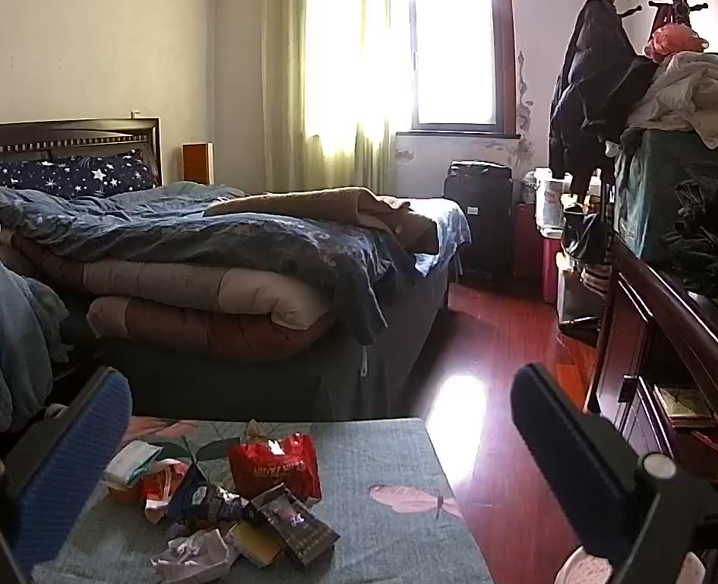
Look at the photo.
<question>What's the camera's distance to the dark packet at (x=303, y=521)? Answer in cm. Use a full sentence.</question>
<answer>From where the picture was taken, the dark packet at (x=303, y=521) is about 43.9 cm away.</answer>
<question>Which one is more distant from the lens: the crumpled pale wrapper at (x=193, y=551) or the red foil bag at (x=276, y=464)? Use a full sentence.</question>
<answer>Comparing the crumpled pale wrapper at (x=193, y=551) with the red foil bag at (x=276, y=464), the object at greater depth is the red foil bag.</answer>
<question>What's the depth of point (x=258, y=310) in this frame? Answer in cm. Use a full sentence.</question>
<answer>Point (x=258, y=310) sits 79.4 cm from the camera.</answer>
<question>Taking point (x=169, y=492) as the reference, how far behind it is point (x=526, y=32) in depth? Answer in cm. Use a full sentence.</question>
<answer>The distance from the camera to point (x=526, y=32) exceeds that to point (x=169, y=492) by 228.5 cm.</answer>
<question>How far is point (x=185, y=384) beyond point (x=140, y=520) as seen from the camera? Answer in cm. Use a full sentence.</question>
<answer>With point (x=140, y=520) set to zero depth, point (x=185, y=384) sits at 42.4 cm.</answer>
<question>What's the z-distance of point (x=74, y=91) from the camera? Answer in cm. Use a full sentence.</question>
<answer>In camera coordinates, point (x=74, y=91) has a depth of 222.4 cm.</answer>
